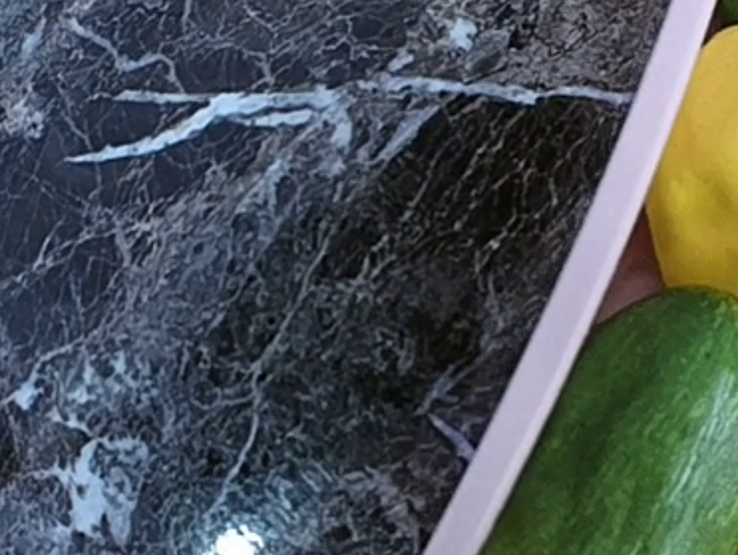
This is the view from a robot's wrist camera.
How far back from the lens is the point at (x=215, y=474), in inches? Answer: 6.6 inches
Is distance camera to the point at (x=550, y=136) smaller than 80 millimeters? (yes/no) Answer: no
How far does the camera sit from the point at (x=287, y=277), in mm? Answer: 171 millimeters
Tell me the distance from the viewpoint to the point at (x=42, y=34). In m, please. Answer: 0.188 meters
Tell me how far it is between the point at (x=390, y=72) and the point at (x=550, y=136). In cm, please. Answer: 4.4 centimeters
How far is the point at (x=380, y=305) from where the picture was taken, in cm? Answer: 16.7 centimeters
